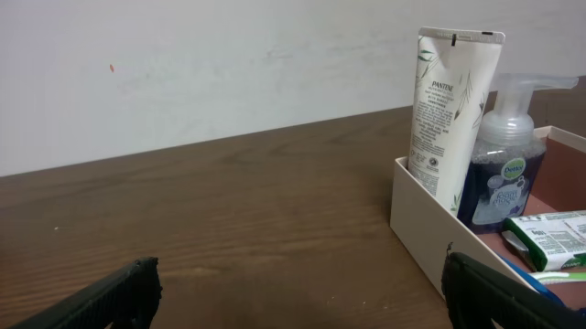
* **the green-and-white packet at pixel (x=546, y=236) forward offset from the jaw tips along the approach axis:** 0.145m
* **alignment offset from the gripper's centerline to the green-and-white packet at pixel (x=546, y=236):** Right by 0.232m / down by 0.106m
